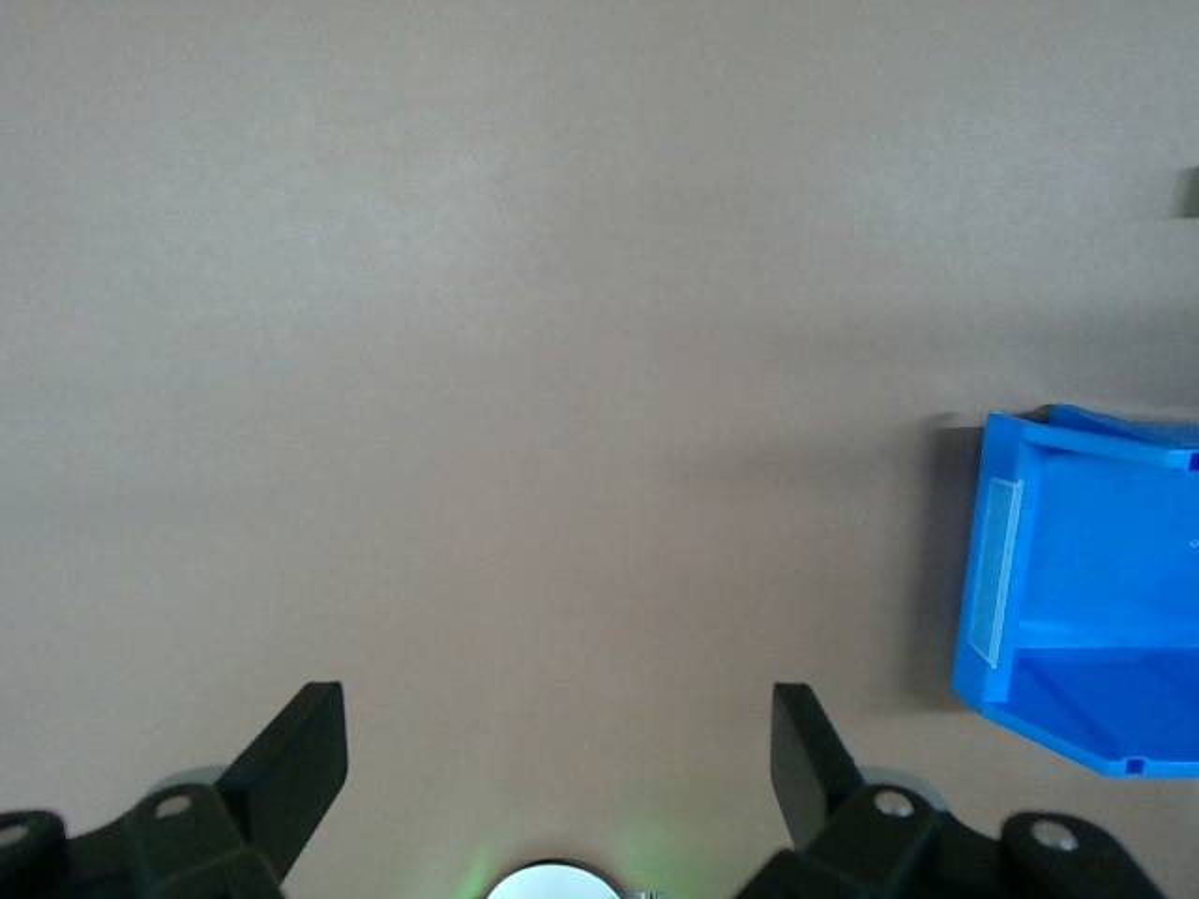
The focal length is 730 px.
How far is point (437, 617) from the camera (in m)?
0.64
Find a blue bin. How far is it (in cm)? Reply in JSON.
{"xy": [1080, 609], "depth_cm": 63.1}
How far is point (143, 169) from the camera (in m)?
0.56
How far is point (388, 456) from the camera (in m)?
0.61
